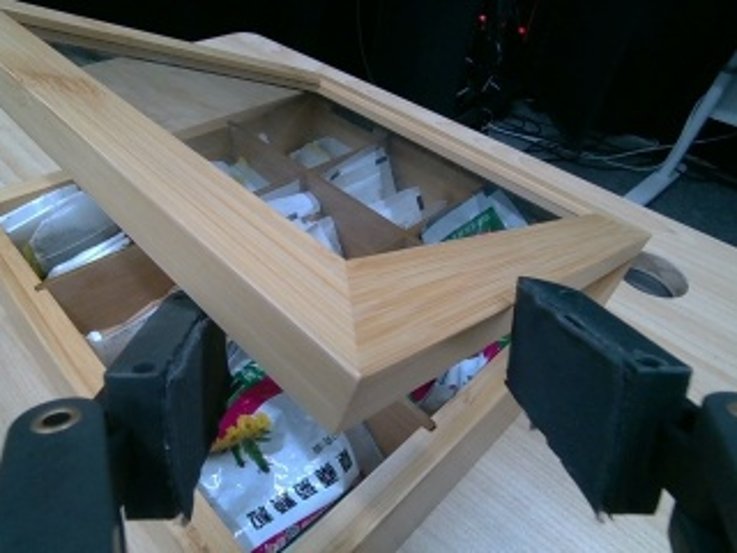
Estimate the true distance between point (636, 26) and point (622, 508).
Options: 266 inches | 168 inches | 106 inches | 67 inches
67 inches
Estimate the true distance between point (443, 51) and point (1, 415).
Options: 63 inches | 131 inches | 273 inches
63 inches
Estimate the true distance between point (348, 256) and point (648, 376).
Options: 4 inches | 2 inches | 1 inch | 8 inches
8 inches
